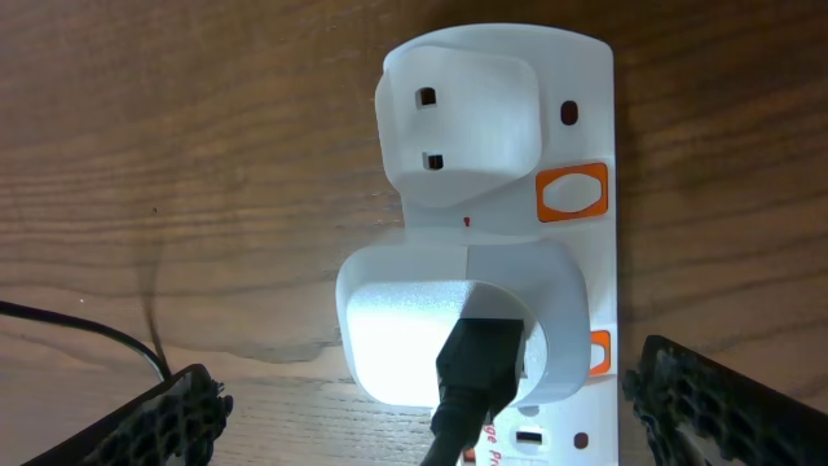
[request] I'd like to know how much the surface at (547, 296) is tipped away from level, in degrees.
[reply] 38
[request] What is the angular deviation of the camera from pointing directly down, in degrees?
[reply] 22
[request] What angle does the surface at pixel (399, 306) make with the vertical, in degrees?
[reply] 85
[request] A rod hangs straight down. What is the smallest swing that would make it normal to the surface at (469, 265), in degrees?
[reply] 60
